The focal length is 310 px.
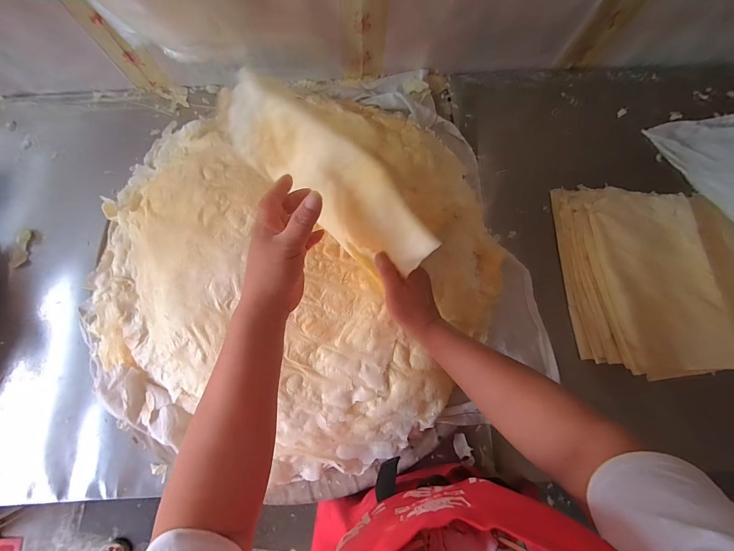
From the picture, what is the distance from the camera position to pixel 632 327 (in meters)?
0.502

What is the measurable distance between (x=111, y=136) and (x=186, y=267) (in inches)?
15.28

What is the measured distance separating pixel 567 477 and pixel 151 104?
3.101 ft

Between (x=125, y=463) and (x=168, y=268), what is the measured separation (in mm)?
353

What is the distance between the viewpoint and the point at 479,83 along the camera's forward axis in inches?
26.33

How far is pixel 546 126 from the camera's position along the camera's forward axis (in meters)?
0.654

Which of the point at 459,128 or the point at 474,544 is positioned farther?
the point at 459,128

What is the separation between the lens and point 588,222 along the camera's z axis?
1.889 feet

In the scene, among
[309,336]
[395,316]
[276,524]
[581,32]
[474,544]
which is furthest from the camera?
[276,524]

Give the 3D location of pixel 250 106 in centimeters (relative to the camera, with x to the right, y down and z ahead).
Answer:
(-13.8, -20.1, 37.2)

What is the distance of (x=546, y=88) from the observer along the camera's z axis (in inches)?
26.31

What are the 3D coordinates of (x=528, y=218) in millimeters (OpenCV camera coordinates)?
(320, -113, 622)

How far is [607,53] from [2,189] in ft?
4.301

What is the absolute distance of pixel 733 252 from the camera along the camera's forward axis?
22.55 inches

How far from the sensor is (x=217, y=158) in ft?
1.798

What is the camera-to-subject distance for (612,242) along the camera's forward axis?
556 mm

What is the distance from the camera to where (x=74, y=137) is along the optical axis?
0.657 metres

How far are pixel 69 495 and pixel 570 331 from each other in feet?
2.982

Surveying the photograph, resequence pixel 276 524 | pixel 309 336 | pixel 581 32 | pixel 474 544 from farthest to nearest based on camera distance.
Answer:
pixel 276 524
pixel 581 32
pixel 309 336
pixel 474 544

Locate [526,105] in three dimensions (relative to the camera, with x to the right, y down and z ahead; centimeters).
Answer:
(33.9, -36.0, 66.3)

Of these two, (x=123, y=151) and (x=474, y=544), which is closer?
(x=474, y=544)

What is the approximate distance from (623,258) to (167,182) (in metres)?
0.820

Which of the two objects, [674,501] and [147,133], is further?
[147,133]
